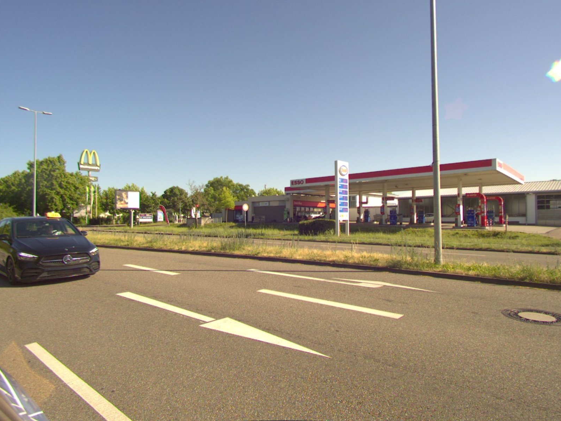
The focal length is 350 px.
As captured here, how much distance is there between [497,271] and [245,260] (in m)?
7.29

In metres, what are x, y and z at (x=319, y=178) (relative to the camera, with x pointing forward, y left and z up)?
(41.77, -4.68, 3.76)

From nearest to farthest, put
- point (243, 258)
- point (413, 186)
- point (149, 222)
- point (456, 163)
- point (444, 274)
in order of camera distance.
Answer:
point (444, 274) < point (243, 258) < point (456, 163) < point (413, 186) < point (149, 222)

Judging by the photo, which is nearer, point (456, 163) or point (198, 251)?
point (198, 251)

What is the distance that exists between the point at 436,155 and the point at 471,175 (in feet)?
94.9

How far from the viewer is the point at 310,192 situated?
51.0 m

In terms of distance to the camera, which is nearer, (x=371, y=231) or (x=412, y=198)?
(x=371, y=231)

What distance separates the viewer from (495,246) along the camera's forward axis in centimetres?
1891

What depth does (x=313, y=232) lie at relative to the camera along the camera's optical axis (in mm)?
31537

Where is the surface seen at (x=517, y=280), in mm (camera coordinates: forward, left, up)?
(7107, -4852, -1400)

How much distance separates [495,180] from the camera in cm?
3778

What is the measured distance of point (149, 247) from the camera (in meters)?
15.6

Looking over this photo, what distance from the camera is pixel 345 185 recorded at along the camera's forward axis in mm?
31098

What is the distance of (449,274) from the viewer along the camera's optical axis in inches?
312

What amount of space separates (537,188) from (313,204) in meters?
32.1

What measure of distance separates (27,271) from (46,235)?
7.70 ft

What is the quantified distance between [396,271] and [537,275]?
2.87 meters

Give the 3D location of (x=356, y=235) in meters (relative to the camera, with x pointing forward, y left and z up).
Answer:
(28.87, -6.29, -2.00)

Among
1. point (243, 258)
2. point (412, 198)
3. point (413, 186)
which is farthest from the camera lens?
point (412, 198)

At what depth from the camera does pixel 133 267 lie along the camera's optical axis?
10.5 metres

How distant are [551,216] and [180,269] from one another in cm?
5250

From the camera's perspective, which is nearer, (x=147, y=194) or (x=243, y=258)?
(x=243, y=258)

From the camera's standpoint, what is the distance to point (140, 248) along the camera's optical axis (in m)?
15.8
